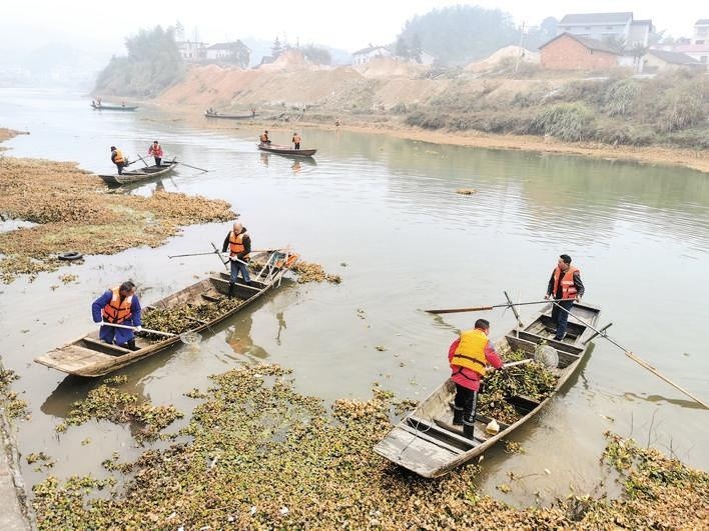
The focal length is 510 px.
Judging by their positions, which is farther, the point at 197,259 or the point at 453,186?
the point at 453,186

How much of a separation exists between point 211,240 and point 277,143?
34.7 metres

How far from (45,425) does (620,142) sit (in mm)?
54511

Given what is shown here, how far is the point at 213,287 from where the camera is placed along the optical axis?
15.0 m

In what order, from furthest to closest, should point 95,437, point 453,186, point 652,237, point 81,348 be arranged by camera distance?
1. point 453,186
2. point 652,237
3. point 81,348
4. point 95,437

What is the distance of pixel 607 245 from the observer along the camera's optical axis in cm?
2206

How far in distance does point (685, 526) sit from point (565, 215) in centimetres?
2177

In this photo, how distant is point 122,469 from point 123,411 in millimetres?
1694

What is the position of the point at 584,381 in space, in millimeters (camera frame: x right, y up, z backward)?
(5366, -2712, -11898)

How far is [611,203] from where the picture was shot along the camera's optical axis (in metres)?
30.3

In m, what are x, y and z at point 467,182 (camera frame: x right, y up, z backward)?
(7.56, 5.58, -34.22)

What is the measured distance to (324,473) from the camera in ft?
26.6

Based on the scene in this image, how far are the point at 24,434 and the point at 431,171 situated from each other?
107 feet

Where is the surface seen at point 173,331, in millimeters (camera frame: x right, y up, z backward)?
(-4339, -1587, -12234)

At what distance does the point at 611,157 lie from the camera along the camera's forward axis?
155 feet

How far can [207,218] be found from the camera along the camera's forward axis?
22.8 meters

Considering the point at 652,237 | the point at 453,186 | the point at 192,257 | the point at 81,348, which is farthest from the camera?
the point at 453,186

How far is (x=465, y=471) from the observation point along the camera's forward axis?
27.4 feet

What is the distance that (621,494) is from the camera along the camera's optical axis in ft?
27.3

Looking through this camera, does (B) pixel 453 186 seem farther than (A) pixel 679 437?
Yes

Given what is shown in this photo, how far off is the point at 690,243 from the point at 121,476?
24227 millimetres

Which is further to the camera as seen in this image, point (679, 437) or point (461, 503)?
point (679, 437)

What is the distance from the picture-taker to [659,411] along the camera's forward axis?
35.4ft
